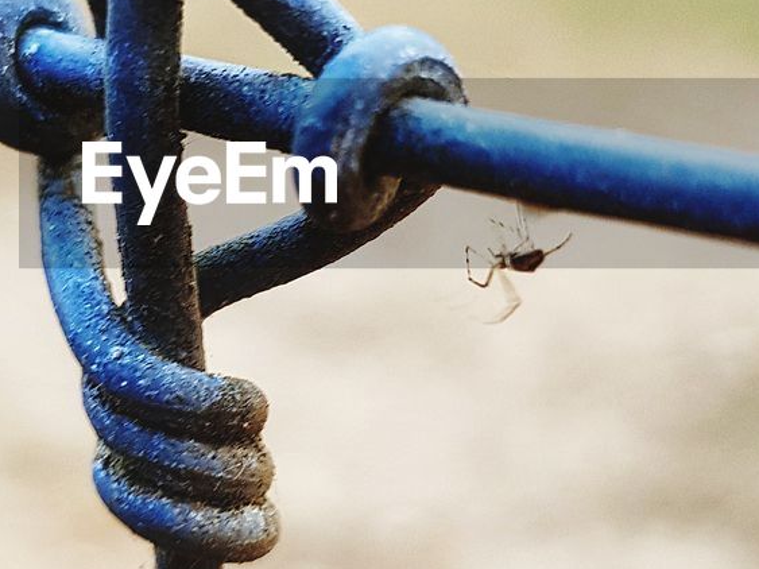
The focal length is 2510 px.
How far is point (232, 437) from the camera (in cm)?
8.5
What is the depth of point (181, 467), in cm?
8.3
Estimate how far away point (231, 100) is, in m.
0.081
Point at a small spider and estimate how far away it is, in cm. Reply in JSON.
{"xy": [510, 259], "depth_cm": 8.5}
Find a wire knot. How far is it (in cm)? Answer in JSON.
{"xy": [155, 406], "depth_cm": 8.4}
